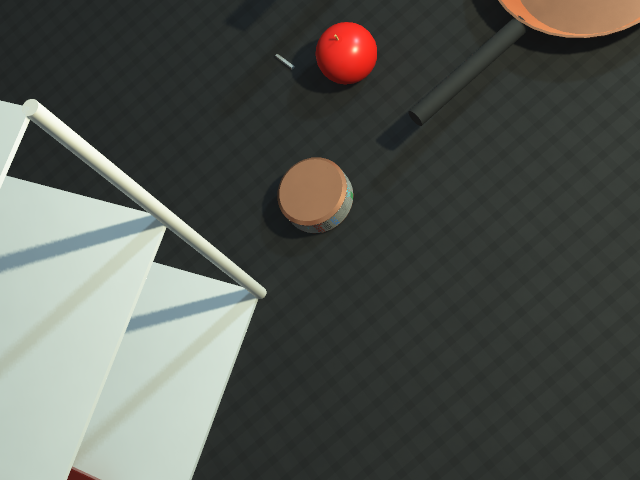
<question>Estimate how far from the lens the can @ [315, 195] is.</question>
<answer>That's 4.4 feet.</answer>
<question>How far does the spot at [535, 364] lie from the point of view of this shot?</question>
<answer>The depth is 4.0 feet.</answer>
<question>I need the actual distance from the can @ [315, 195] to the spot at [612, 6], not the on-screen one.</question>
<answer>Roughly 1.3 feet in a straight line.</answer>
